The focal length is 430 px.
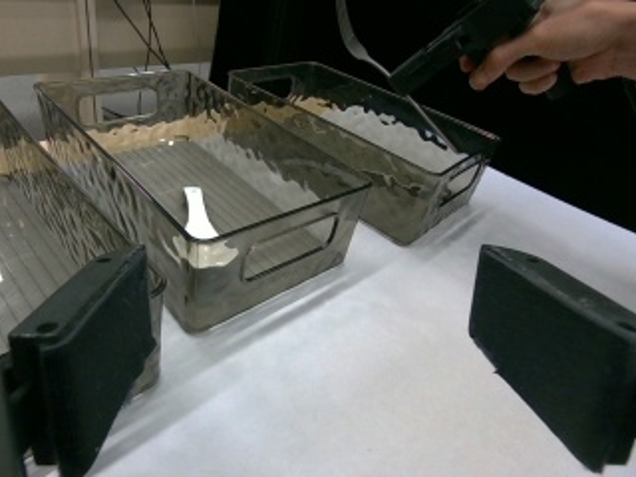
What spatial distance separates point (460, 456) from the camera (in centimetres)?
24.7

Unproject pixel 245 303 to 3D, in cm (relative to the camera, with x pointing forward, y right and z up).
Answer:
(28.5, -4.9, -4.3)

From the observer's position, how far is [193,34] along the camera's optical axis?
1294 millimetres

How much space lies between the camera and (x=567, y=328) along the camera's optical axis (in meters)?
0.075

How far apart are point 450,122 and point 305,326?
309 mm

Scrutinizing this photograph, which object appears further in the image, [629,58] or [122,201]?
[629,58]

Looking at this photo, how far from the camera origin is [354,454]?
0.232 meters

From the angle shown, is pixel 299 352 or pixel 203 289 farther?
pixel 299 352

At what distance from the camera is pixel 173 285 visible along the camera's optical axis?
0.257 metres

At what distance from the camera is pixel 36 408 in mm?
62

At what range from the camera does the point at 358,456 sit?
9.12 inches

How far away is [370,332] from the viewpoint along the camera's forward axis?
306 millimetres

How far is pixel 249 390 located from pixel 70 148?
0.770 feet

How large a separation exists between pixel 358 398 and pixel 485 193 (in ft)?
1.162

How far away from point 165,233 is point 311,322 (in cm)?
11.8

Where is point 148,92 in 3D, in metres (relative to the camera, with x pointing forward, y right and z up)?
(0.421, -0.172, 0.148)

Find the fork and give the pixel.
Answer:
(354,38)

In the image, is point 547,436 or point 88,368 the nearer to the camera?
point 88,368
